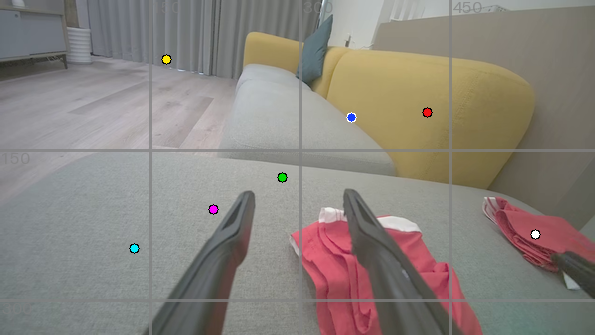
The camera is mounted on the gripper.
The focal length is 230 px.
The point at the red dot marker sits 0.69 m from the camera.
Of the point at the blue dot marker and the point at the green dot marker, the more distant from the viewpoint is the point at the blue dot marker.
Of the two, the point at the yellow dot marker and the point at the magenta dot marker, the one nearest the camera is the point at the magenta dot marker.
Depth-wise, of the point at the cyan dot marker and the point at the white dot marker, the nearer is the point at the cyan dot marker.
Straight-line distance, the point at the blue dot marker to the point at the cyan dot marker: 1.13 m.
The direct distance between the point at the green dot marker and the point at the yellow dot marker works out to 3.67 m.
